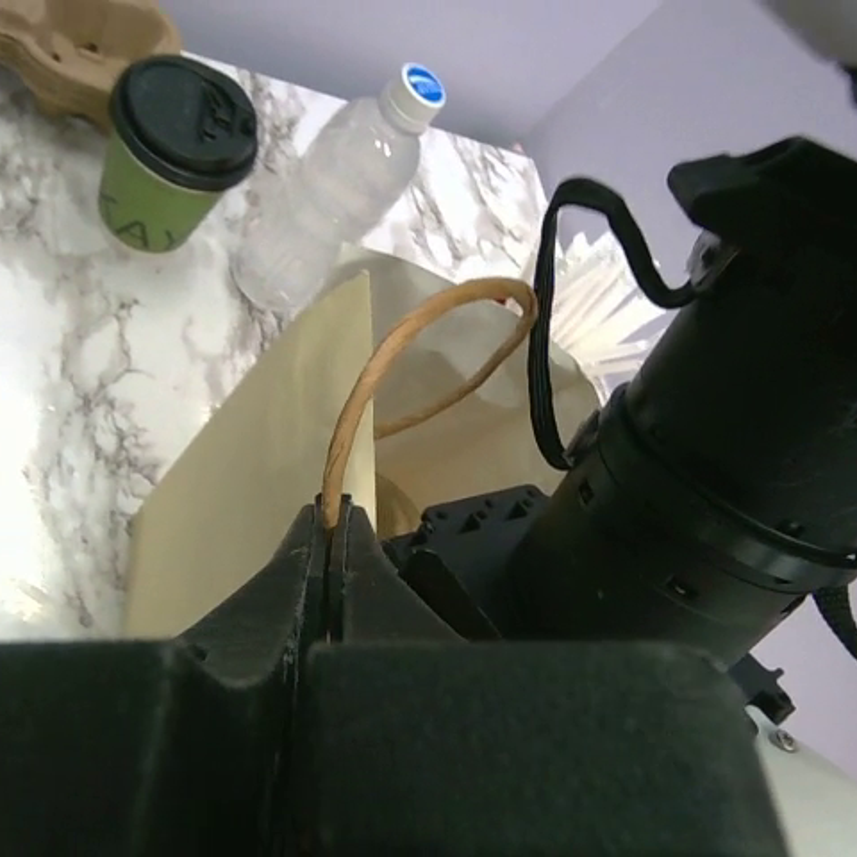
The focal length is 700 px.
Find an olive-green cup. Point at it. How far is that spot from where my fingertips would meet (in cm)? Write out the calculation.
Where the fingertips would meet: at (334, 525), depth: about 14.9 cm
Olive-green cup: at (183, 141), depth: about 40.2 cm
Forward = object depth - fingertip depth = 40.2 - 14.9 = 25.3 cm
Right of the fingertips: about -9.8 cm
Down from the fingertips: about -18.7 cm
Total distance = sqrt(forward^2 + right^2 + down^2) = sqrt(25.3^2 + (-9.8)^2 + (-18.7)^2) = 33.0 cm
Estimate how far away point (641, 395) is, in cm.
14.8
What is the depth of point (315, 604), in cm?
9.5
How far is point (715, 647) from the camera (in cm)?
15.1
